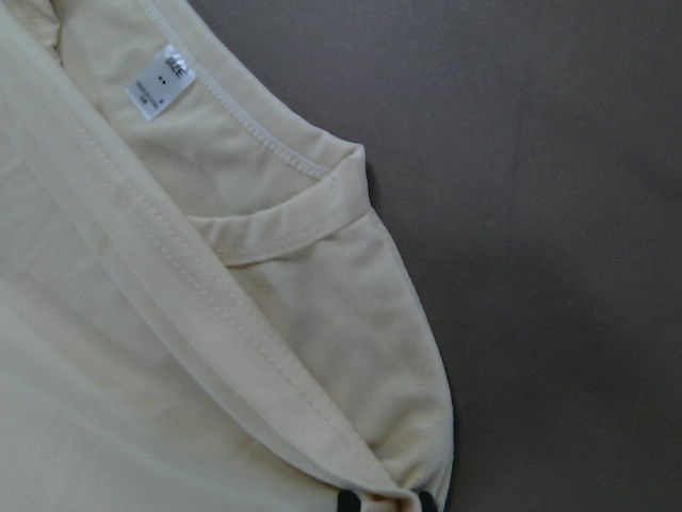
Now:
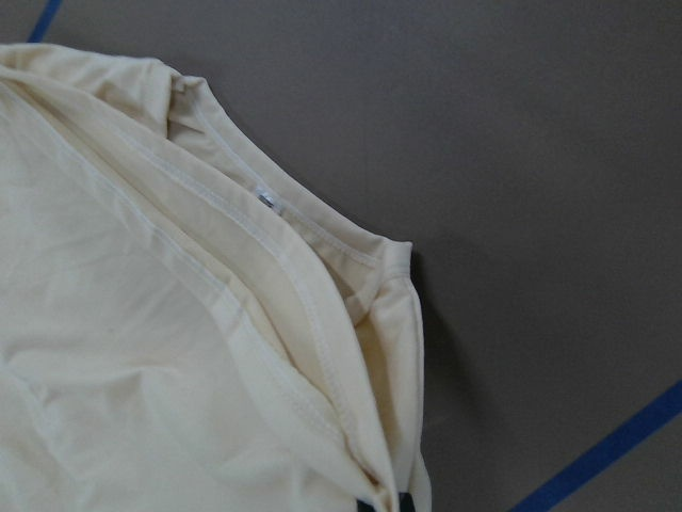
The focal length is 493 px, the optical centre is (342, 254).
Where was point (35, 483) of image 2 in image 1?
out of view
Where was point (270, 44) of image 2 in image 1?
out of view
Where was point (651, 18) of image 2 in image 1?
out of view
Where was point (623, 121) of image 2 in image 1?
out of view
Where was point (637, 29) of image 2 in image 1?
out of view
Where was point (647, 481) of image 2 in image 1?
out of view
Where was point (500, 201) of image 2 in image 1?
out of view
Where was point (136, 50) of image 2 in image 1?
out of view
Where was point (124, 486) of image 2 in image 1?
out of view
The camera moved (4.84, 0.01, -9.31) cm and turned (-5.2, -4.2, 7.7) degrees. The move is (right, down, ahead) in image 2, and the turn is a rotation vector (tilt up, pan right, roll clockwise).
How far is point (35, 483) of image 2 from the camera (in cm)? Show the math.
In image 1: out of view, so can't triangulate
Depth by eye: about 32.2 cm
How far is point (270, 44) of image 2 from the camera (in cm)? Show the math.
In image 1: out of view, so can't triangulate
Depth by eye: about 25.4 cm
